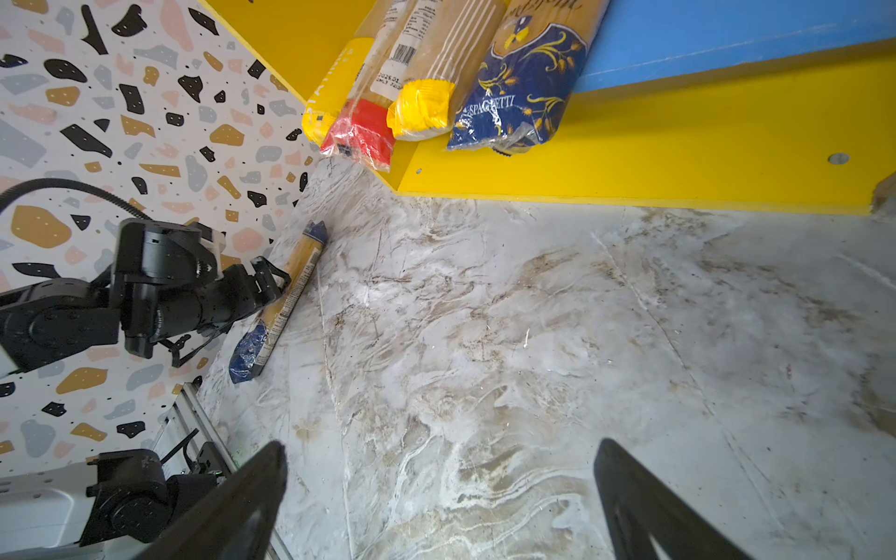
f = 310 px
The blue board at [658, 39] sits 18.9 cm from the camera.
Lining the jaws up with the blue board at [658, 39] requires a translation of 13.3 cm right and 12.2 cm up.
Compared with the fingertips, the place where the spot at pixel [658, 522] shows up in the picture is lower.
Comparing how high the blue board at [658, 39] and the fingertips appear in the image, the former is higher.
